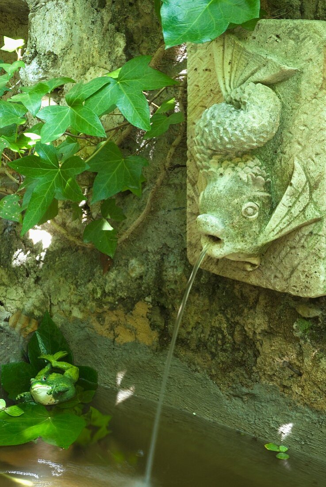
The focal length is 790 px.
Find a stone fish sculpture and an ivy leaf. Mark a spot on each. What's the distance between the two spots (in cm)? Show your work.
Stone fish sculpture: pixel (239, 169), depth ≈ 90.5 cm
Ivy leaf: pixel (130, 91), depth ≈ 98.2 cm
Difference in the image plane ≈ 16.4 cm
Depth difference = 98.2 - 90.5 = 7.7 cm
Distance = √(difference in the image plane² + depth difference²) = √(16.4² + 7.7²) = 18.1 cm
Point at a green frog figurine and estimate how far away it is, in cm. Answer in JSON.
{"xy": [52, 382], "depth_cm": 110.1}
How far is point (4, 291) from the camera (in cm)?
129.7
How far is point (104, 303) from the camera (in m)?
1.20
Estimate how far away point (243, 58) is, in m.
0.92
